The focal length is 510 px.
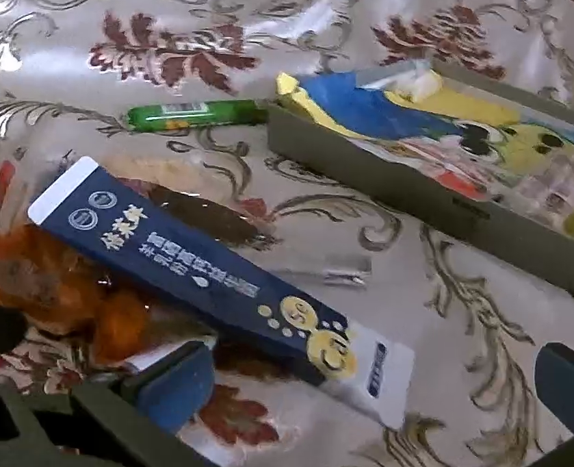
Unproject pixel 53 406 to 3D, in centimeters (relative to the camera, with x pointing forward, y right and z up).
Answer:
(8.0, -4.2, -3.0)

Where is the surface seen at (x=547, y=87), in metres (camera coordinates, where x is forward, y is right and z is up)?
(0.521, 0.300, 0.172)

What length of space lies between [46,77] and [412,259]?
0.287 m

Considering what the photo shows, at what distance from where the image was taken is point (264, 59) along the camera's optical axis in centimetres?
45.2

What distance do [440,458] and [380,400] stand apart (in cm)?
3.6

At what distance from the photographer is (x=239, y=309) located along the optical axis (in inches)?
7.88

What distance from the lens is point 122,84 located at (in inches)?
14.72

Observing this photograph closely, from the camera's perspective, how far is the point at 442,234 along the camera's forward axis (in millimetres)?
284

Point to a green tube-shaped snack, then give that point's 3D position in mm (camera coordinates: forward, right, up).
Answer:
(193,114), at (368, -71, 88)

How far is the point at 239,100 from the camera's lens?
1.290 ft

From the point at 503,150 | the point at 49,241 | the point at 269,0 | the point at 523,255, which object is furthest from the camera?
the point at 269,0

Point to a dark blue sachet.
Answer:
(204, 275)

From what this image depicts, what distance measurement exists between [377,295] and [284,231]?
0.064 m

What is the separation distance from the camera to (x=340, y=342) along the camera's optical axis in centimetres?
20.8

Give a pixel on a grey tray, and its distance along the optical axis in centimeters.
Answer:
[505,227], 26.8 centimeters

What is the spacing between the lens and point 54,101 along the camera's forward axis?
327 millimetres

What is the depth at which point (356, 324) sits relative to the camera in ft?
0.729

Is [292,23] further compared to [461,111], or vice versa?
[292,23]

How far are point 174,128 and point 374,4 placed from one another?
13.65 inches

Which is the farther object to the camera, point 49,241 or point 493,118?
point 493,118
